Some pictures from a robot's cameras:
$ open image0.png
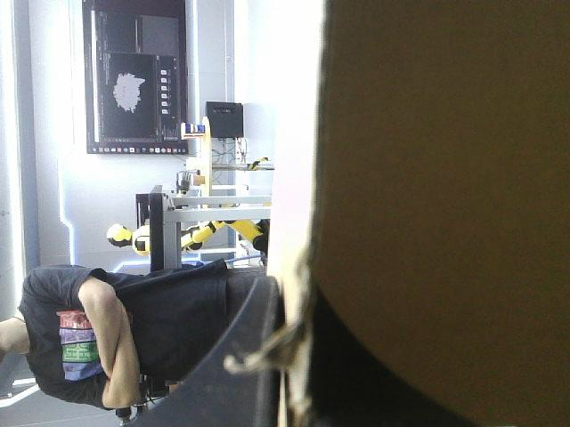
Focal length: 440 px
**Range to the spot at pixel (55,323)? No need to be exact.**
4 ft

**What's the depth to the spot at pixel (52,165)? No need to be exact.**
15 ft

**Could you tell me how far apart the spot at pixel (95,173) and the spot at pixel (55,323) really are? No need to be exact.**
12 ft

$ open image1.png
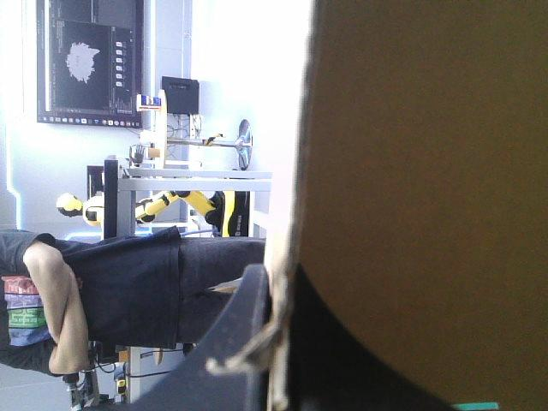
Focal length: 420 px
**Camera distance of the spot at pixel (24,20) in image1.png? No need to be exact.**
14 ft

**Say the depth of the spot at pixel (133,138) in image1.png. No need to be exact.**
15 ft

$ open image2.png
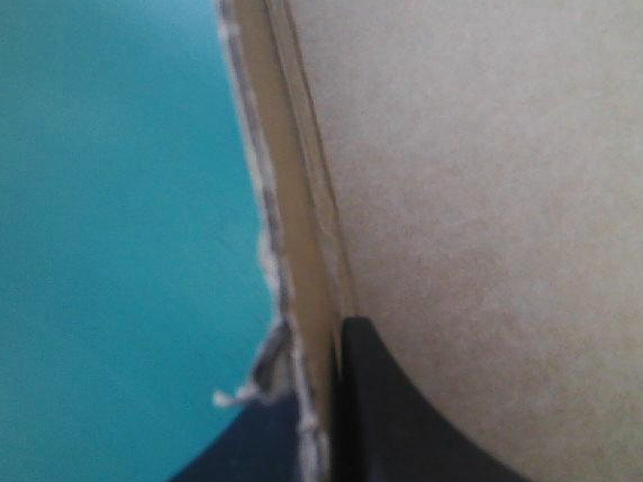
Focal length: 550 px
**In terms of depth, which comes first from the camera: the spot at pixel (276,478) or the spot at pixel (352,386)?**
the spot at pixel (276,478)

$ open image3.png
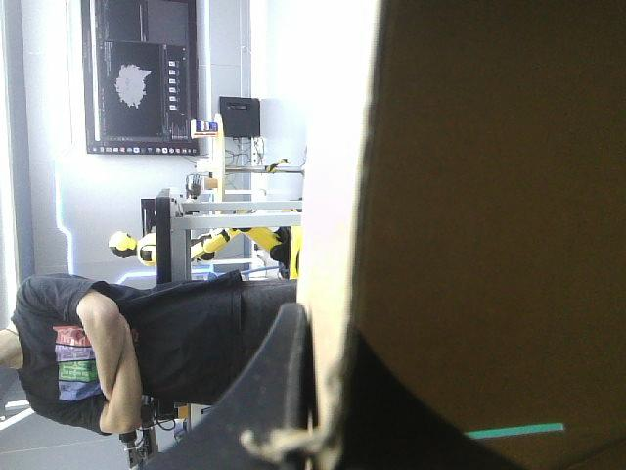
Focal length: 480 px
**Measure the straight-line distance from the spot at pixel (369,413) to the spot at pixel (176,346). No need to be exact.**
4 ft

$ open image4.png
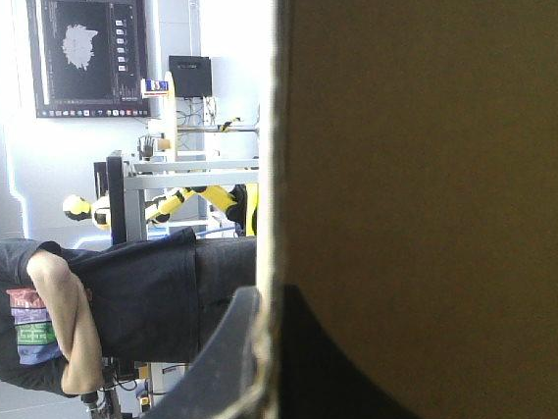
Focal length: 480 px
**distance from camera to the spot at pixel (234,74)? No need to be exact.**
13 ft

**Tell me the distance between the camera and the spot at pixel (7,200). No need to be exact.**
14 ft

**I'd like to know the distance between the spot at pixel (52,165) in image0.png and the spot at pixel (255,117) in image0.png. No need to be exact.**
7 ft

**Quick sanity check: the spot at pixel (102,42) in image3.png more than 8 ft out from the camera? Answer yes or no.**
yes

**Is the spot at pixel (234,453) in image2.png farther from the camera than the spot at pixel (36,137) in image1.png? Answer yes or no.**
no

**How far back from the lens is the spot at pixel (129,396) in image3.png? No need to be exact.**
4 ft

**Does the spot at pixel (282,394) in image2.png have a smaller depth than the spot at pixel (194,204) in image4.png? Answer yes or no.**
yes

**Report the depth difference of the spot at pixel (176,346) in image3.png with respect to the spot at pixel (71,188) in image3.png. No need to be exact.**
-11 ft

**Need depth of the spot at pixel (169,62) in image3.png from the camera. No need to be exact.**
15 ft

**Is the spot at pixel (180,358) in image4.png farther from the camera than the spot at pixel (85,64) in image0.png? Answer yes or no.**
no

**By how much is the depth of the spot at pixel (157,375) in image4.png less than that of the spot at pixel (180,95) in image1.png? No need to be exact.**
10 ft

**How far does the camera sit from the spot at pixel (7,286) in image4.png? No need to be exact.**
4 ft

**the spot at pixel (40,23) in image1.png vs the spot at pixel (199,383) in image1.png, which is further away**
the spot at pixel (40,23) in image1.png

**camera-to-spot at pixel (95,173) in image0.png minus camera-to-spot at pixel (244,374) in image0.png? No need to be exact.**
15 ft

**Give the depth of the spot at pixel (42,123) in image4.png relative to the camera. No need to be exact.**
14 ft

